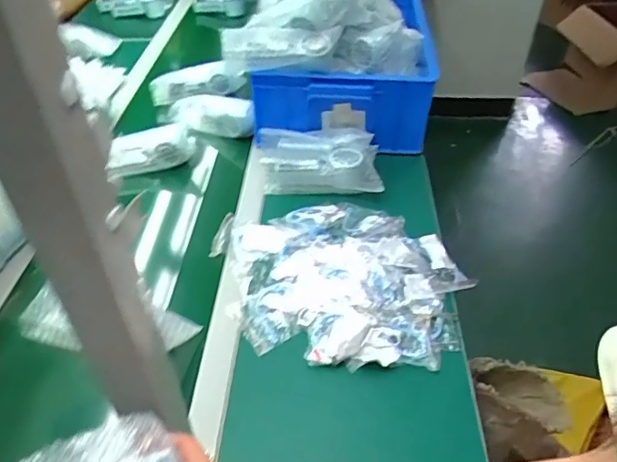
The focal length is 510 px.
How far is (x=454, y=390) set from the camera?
0.647 meters

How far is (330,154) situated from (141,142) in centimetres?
37.0

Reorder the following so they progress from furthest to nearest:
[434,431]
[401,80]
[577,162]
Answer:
[577,162]
[401,80]
[434,431]

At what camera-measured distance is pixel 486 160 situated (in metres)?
2.224

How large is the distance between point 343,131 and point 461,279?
36.0 cm

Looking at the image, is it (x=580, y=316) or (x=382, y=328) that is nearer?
(x=382, y=328)

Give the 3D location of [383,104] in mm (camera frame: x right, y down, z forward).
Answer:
(138, -233, 947)

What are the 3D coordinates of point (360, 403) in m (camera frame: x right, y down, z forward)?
(0.068, 0.223, 0.666)

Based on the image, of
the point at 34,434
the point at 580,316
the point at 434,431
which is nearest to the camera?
the point at 434,431

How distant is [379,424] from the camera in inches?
26.59

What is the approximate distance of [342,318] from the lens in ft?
2.262

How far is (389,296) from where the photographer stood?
28.67 inches

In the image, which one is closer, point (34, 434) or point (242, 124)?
point (34, 434)

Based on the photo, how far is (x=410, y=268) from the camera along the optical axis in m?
0.753

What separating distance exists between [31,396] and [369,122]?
74.1 cm

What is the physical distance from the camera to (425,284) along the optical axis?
0.734 metres

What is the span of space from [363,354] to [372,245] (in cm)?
18.2

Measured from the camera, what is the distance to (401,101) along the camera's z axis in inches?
37.15

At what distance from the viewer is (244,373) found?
68.2cm

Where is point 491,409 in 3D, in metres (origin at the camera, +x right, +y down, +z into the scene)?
(0.273, 0.265, 0.766)

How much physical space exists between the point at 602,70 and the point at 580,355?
4.045 ft

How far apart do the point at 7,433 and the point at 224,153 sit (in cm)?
62.9

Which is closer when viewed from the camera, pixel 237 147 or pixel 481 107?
pixel 237 147
